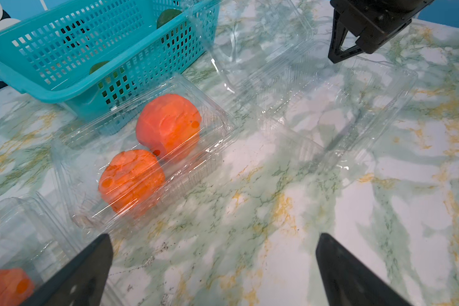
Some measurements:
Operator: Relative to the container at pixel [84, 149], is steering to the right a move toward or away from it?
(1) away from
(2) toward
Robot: 1
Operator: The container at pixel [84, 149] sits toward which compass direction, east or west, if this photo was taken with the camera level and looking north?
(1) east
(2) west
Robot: 2
